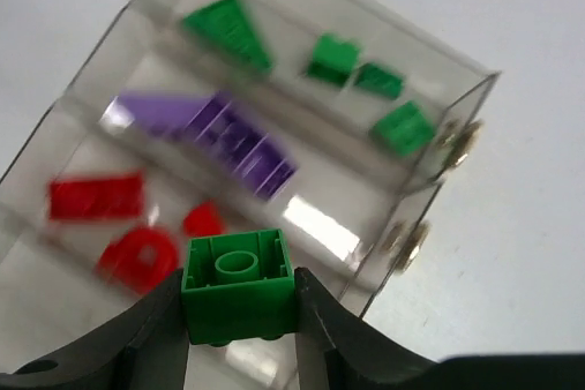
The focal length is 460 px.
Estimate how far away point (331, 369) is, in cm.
7.0
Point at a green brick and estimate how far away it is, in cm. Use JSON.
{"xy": [238, 290], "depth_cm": 12.4}
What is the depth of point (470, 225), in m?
0.342
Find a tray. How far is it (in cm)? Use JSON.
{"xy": [17, 290], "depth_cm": 32.4}
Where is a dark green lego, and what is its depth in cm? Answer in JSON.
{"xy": [404, 129], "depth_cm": 32.9}
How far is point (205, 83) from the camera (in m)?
0.346
